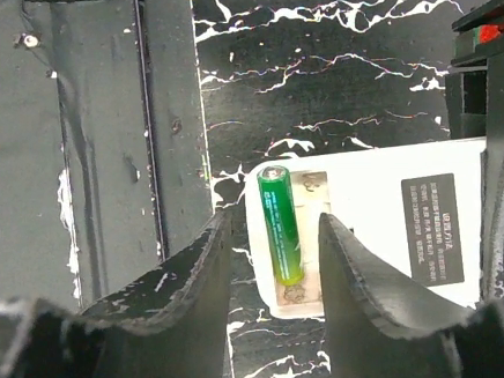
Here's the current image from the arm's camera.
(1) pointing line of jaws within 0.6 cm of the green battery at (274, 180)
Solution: no
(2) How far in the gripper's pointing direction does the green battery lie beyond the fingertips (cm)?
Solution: 0.5 cm
